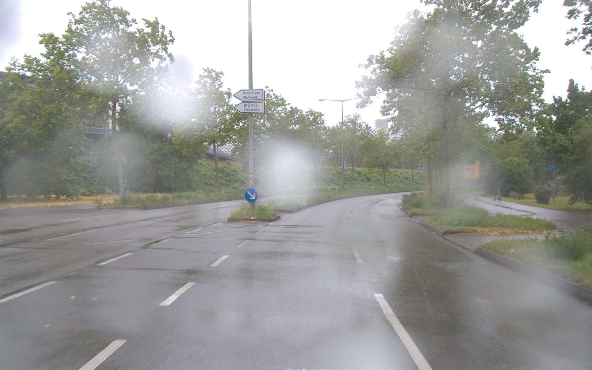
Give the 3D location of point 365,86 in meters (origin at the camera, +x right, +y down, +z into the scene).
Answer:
(3.77, -5.11, 27.38)

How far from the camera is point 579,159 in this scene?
23.3 metres

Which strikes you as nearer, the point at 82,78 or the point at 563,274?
the point at 563,274

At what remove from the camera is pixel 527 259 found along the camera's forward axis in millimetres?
9709

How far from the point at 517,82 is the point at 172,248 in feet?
60.0

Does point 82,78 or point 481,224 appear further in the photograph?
point 82,78

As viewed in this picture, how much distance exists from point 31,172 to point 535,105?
102ft

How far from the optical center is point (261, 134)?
60.9 m

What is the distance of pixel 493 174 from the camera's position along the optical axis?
53201mm

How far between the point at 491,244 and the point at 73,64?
22439mm

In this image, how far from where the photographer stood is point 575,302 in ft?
22.2

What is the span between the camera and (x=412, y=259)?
10.3 metres

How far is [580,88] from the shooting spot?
4384 cm

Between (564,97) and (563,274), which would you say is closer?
(563,274)

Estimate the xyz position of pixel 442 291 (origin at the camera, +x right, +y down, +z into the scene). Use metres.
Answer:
(2.11, 1.47, 7.27)

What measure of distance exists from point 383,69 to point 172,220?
13596 millimetres

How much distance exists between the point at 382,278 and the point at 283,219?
498 inches

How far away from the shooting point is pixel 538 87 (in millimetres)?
24221

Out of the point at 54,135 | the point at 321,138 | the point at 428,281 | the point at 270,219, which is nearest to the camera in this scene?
the point at 428,281

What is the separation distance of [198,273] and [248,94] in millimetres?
13490

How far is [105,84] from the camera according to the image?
2557 cm

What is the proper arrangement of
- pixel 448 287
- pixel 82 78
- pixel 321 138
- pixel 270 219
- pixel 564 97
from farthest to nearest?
pixel 321 138, pixel 564 97, pixel 82 78, pixel 270 219, pixel 448 287

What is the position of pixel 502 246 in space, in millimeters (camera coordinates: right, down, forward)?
(4601, 1308, 11204)
